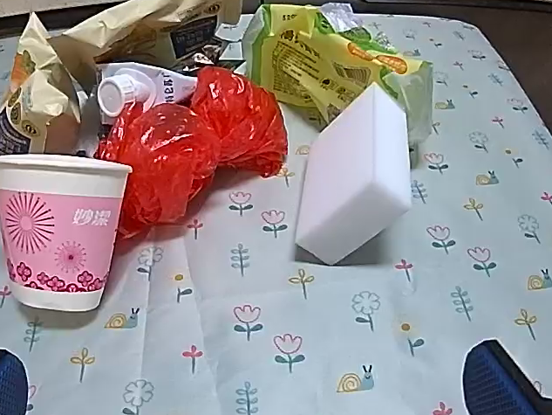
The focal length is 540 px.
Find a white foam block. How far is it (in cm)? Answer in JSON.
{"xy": [357, 176], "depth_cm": 29.2}
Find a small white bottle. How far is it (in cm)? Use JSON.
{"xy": [143, 88], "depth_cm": 35.7}
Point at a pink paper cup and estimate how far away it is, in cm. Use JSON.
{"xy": [59, 230], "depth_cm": 28.1}
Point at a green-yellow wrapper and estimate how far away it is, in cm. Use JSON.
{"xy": [330, 56], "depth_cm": 37.6}
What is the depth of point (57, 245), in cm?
28.2
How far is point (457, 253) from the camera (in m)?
0.32
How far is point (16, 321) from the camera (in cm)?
30.7
